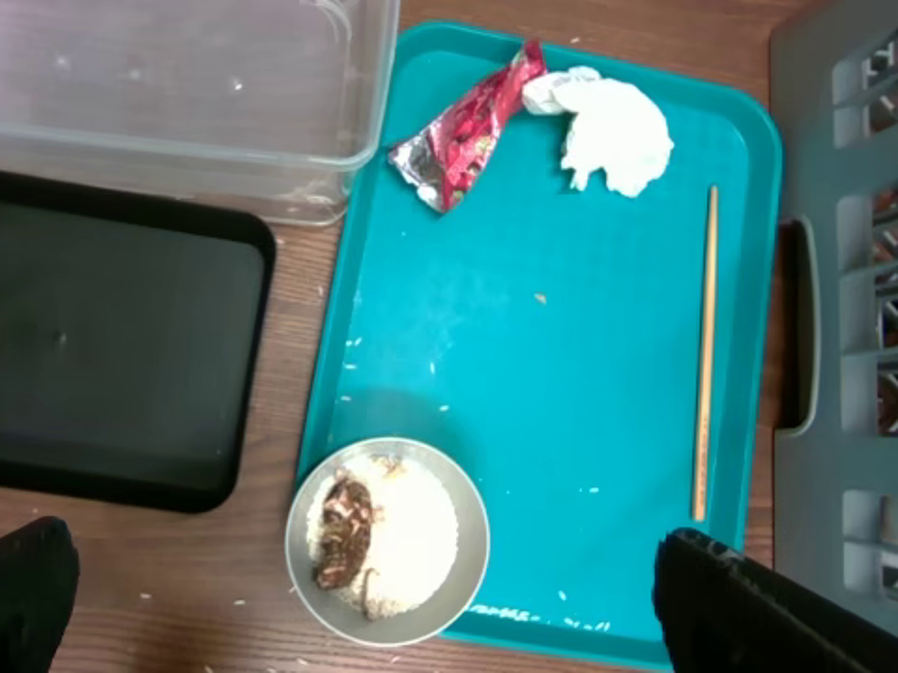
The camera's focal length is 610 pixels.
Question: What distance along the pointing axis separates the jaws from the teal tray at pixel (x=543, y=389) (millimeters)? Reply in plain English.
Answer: In the pointing direction, the distance still to close between the jaws and the teal tray at pixel (x=543, y=389) is 290 mm.

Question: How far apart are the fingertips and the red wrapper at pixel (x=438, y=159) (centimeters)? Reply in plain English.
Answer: The straight-line distance between the gripper tips and the red wrapper at pixel (x=438, y=159) is 34.8 cm.

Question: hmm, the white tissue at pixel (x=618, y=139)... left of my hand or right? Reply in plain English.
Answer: The lateral correction needed for the white tissue at pixel (x=618, y=139) is to the right.

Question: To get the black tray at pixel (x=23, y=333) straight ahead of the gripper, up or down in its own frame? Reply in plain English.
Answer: To aim directly at the black tray at pixel (x=23, y=333), the end effector must shift, in its own frame, down.

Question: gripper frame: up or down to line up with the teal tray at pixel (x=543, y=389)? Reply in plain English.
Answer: In gripper coordinates, pointing straight at the teal tray at pixel (x=543, y=389) requires the gripper to move down.

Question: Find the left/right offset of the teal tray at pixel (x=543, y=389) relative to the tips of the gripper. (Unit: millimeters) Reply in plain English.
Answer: The lateral shift required before the jaws line up with the teal tray at pixel (x=543, y=389) is 120 mm right.

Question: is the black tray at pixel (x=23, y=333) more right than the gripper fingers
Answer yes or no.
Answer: No

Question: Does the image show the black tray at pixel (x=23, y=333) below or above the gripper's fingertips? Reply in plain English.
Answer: The black tray at pixel (x=23, y=333) appears above the gripper's fingertips in the image.

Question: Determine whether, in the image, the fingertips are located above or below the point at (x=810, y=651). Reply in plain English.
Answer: The fingertips appear above the point at (x=810, y=651) in the image.

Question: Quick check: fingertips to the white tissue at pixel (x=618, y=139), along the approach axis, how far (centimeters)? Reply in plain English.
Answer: The along-axis distance from the fingertips to the white tissue at pixel (x=618, y=139) works out to 35.4 cm.

